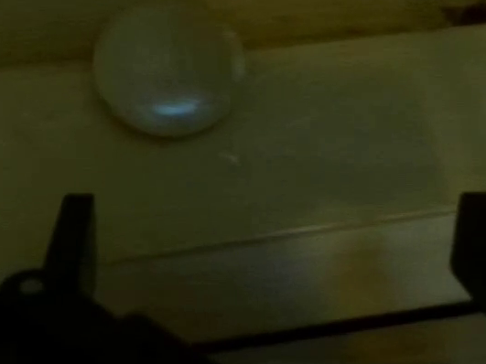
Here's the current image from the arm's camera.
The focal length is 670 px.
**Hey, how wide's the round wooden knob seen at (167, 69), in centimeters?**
4.5 centimeters

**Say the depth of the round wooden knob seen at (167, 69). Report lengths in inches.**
Maybe 7.5 inches.

